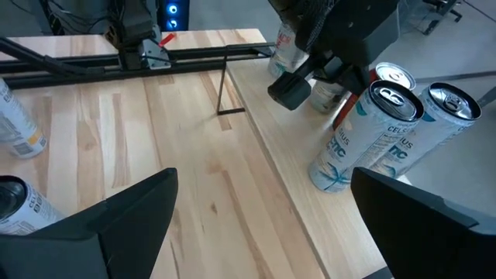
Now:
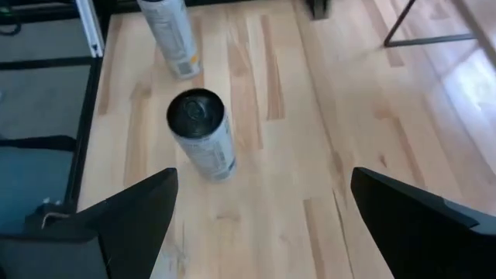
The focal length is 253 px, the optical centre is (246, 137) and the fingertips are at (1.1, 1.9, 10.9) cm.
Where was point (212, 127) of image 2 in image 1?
[13, 210]
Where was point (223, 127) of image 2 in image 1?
[27, 207]
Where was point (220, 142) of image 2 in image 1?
[27, 221]
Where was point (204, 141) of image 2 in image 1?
[2, 224]
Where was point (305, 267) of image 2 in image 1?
out of view
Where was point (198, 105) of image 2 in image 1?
[7, 190]
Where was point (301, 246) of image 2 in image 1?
out of view
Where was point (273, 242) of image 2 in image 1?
out of view
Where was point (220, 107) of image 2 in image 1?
[24, 191]
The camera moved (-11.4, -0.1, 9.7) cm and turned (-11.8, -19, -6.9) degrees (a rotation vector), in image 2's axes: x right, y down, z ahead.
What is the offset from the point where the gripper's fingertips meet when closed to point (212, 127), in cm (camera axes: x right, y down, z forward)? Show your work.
In image 1: (13, 210)
Lens distortion: small
Corrected for the turn = (13, 210) rotated by (11.8, 19, 6.9) degrees = (136, 129)
Parallax in x = 136 − 212 = -76 px
Pixels from centre = 136 − 246 = -110 px
Depth = (focal length × move right − pixels from centre × move ahead) / parallax = (253 × (-11.4) − (-110) × 9.7) / (-76) = (-2884.2 − (-1067)) / (-76) = -1817.2 / (-76) = 23.9 cm
Right of the camera = (x − centre x) × depth / focal length = (212 − 246) × 23.9 / 253 = -3.2 cm
Down from the camera = (y − centre y) × depth / focal length = (127 − 137) × 23.9 / 253 = -0.9 cm
From the fingertips = (right, down, depth) − fingertips = (-3.2, -0.9, 23.9) − (1.1, 1.9, 10.9) = (-4.3, -2.8, 13.0) cm
If I closed now, would that point be between the fingertips? no
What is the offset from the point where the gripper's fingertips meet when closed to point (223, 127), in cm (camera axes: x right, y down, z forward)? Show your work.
In image 1: (27, 207)
Lens distortion: small
Corrected for the turn = (27, 207) rotated by (11.8, 19, 6.9) degrees = (145, 128)
Parallax in x = 145 − 223 = -78 px
Pixels from centre = 145 − 246 = -101 px
Depth = (focal length × move right − pixels from centre × move ahead) / parallax = (253 × (-11.4) − (-101) × 9.7) / (-78) = (-2884.2 − (-979.7)) / (-78) = -1904.5 / (-78) = 24.4 cm
Right of the camera = (x − centre x) × depth / focal length = (223 − 246) × 24.4 / 253 = -2.2 cm
Down from the camera = (y − centre y) × depth / focal length = (127 − 137) × 24.4 / 253 = -1.0 cm
From the fingertips = (right, down, depth) − fingertips = (-2.2, -1.0, 24.4) − (1.1, 1.9, 10.9) = (-3.3, -2.9, 13.5) cm
If I closed now, would that point be between the fingertips? no
